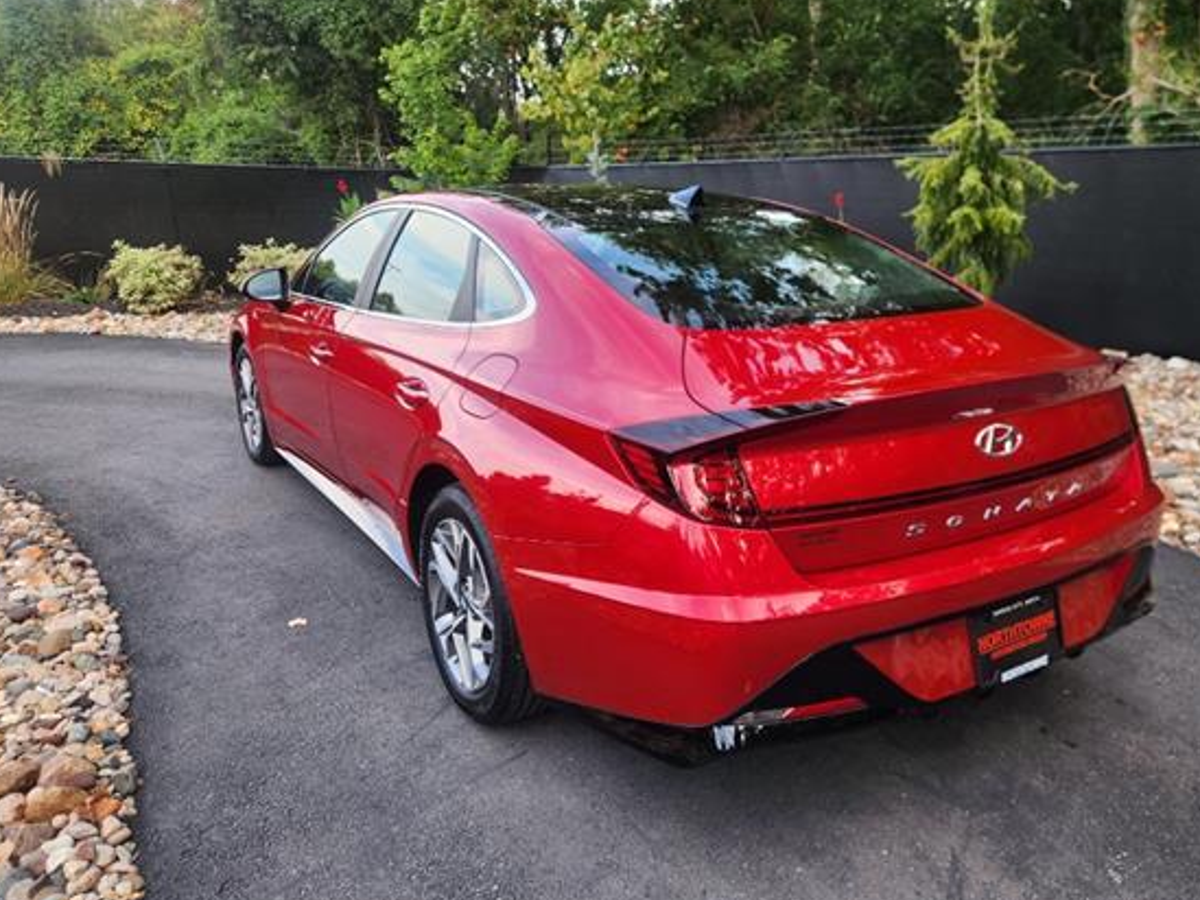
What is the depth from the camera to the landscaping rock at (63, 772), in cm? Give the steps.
Opposite edges: (40, 770), (96, 772)
Physical span parallel to the image plane: about 15.1 cm
Apparent span = sqrt((96 - 40)^2 + (772 - 770)^2) = 56 px
Focal length: about 940 px
Depth = focal length * physical span / apparent span = 940 * 15.1 / 56 = 253.5 cm
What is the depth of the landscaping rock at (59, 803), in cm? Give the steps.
Opposite edges: (24, 804), (86, 802)
Physical span parallel to the image plane: about 15.8 cm
Apparent span = sqrt((86 - 24)^2 + (804 - 802)^2) = 62 px
Depth = focal length * physical span / apparent span = 940 * 15.8 / 62 = 239.5 cm
